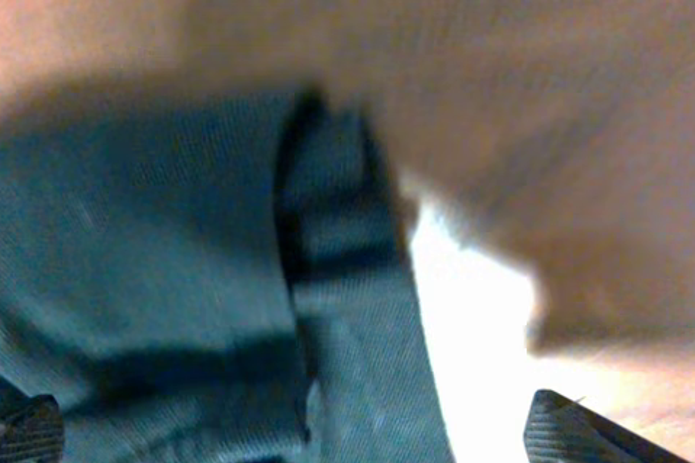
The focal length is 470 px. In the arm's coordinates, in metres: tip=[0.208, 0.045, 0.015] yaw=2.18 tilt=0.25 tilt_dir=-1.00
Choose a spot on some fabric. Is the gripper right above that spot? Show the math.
Fabric: at (138, 266)
Where the gripper would land: (302, 395)
Gap right in the picture: about -0.037 m
Gap up in the picture: about 0.027 m
Picture right, in the arm's axes = (cos(yaw), sin(yaw)) = (cos(2.18), sin(2.18)) = (-0.572, 0.820)
Picture up, in the arm's axes = (-sin(yaw), cos(yaw)) = (-0.820, -0.572)
Move = gap right * picture right + gap up * picture up = -0.037 * (-0.572, 0.820) + 0.027 * (-0.820, -0.572) = (-0.001, -0.046) m
Goal = tip + move = (0.208, 0.045) + (-0.001, -0.046) = (0.207, -0.001) m
Length of the move = sqrt((-0.001)^2 + (-0.046)^2) = 0.046 m
Lined up (within 0.02 m)? 0.046 >= 0.02, so no
